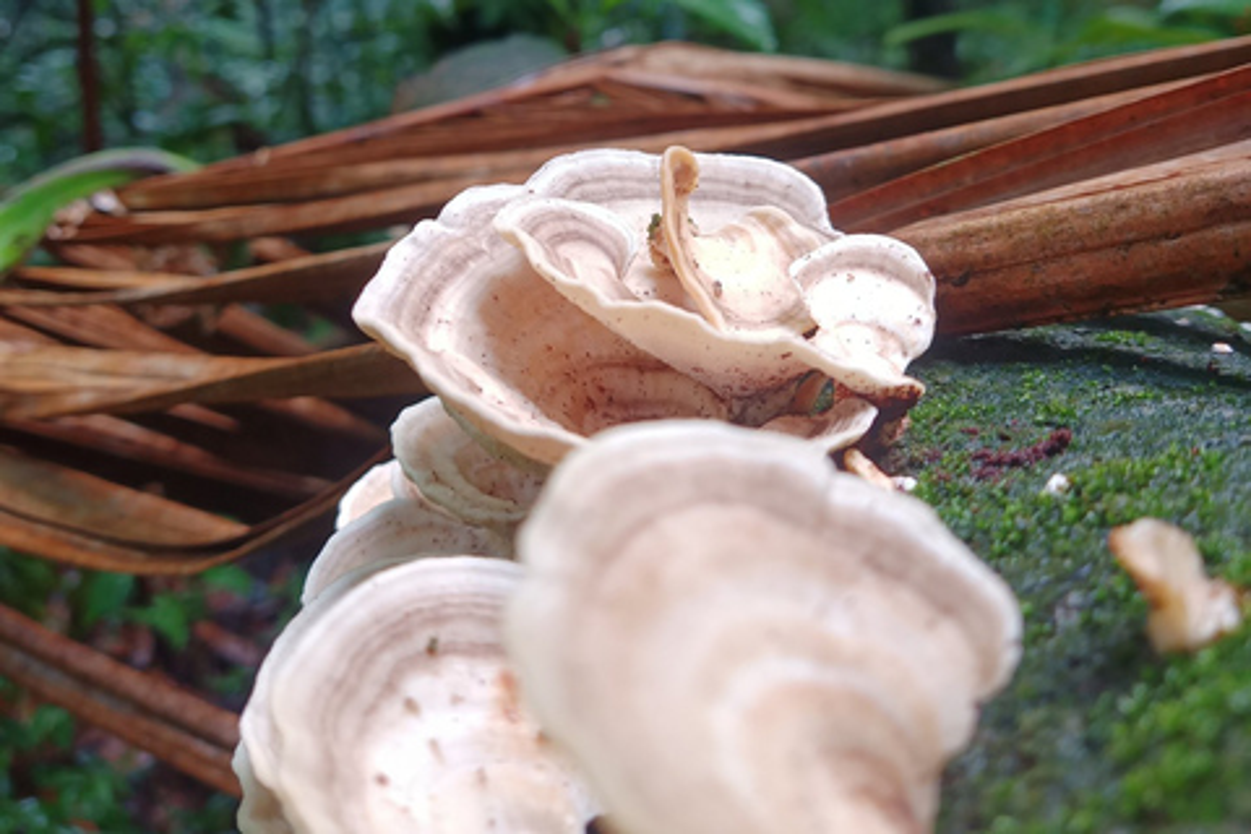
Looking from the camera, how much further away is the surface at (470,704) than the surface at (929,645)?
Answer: 3 cm
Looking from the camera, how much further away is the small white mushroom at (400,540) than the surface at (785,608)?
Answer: 7 cm
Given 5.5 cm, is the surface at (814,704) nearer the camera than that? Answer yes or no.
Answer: no
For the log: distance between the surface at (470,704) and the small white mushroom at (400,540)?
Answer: 4 cm
